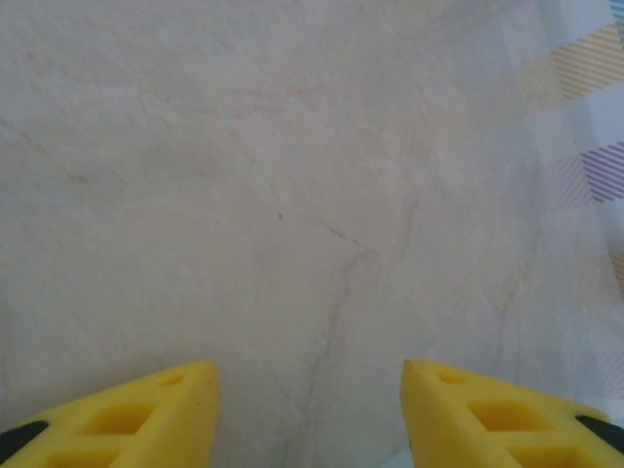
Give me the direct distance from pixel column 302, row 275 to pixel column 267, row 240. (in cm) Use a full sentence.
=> Pixel column 302, row 275 and pixel column 267, row 240 sit about 1.9 cm from each other.
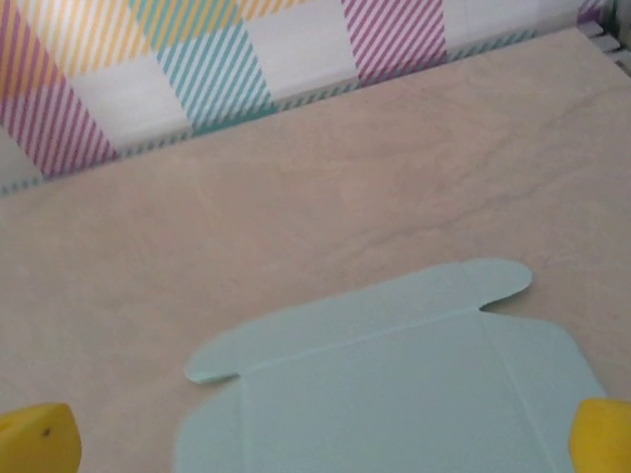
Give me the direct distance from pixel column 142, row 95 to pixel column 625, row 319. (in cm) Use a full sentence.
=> Pixel column 142, row 95 and pixel column 625, row 319 sit about 43.6 cm from each other.
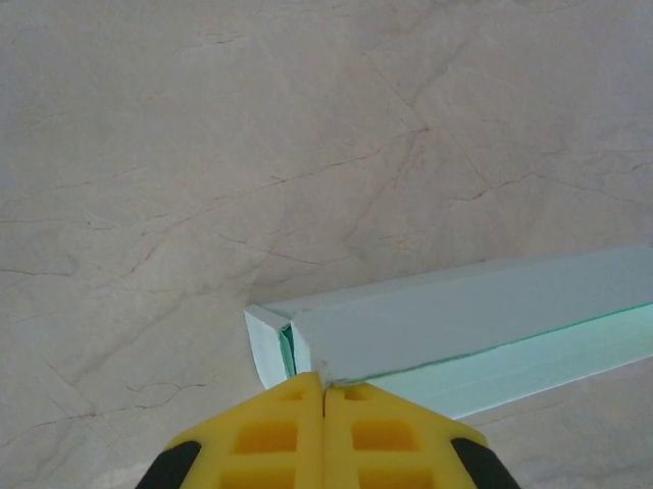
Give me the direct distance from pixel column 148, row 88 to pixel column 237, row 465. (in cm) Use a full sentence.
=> Pixel column 148, row 88 and pixel column 237, row 465 sit about 19.7 cm from each other.
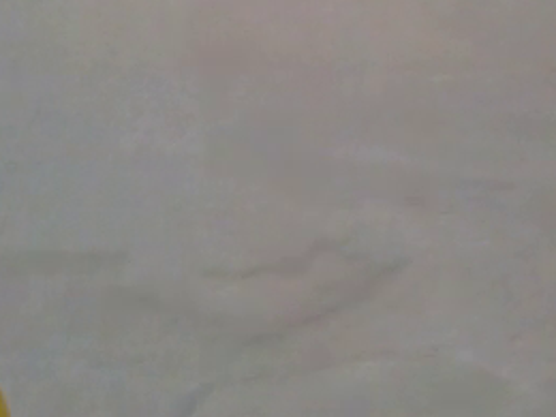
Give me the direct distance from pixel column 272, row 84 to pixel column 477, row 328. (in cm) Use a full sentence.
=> Pixel column 272, row 84 and pixel column 477, row 328 sit about 14.1 cm from each other.
